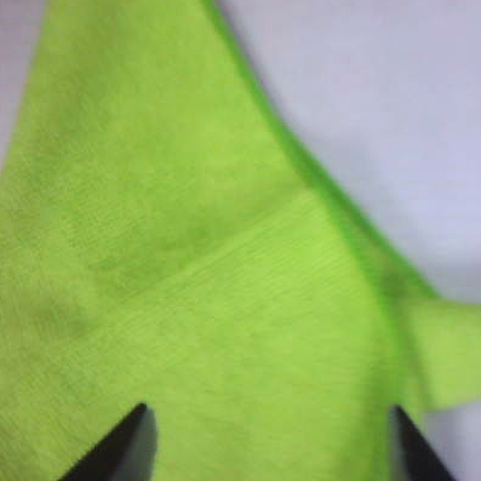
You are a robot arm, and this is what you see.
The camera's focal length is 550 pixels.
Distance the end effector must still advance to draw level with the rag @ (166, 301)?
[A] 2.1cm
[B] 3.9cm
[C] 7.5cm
[C] 7.5cm
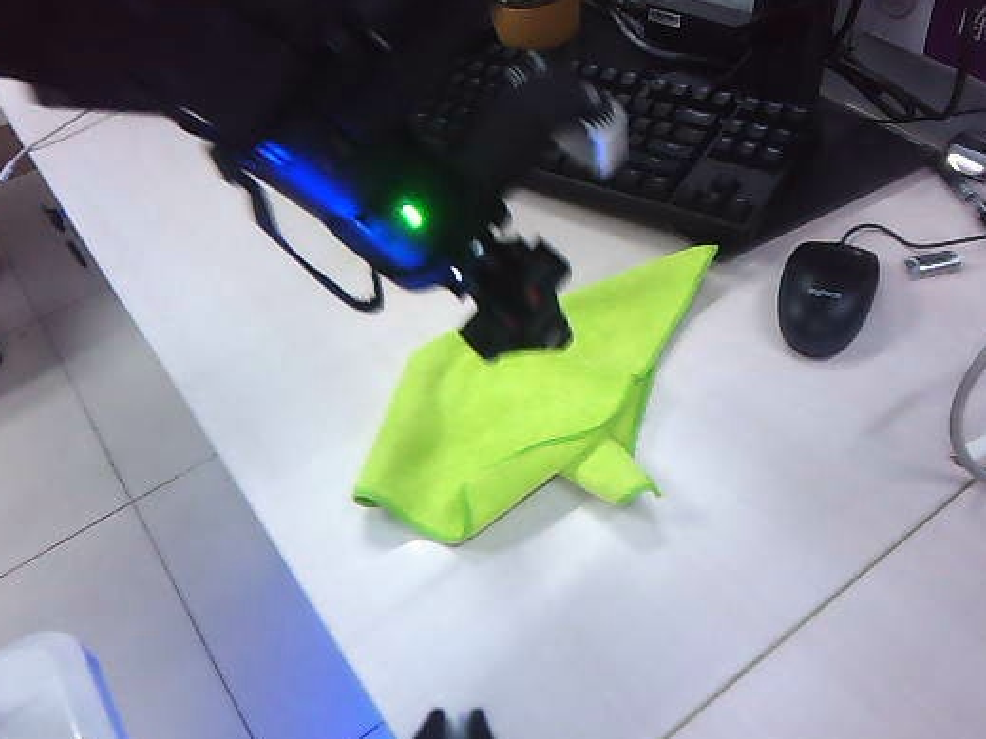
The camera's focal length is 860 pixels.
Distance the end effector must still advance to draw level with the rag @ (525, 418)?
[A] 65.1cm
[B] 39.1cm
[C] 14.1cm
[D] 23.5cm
[B] 39.1cm
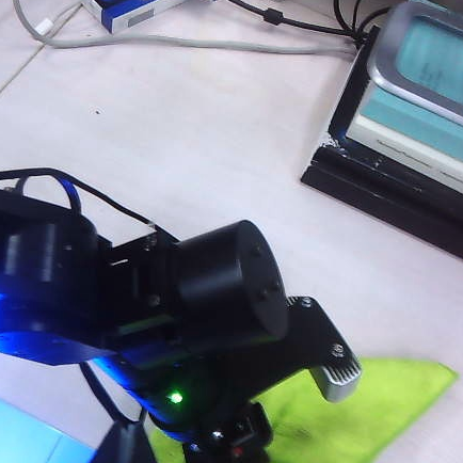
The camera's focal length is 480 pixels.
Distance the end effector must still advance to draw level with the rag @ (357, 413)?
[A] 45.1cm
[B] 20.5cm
[B] 20.5cm
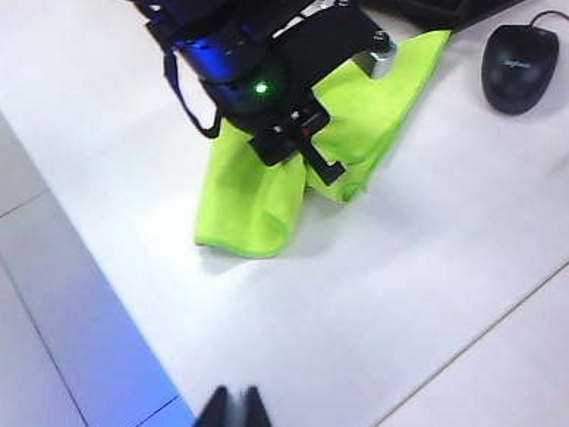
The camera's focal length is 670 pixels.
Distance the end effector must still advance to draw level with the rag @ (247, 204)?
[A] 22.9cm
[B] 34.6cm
[B] 34.6cm
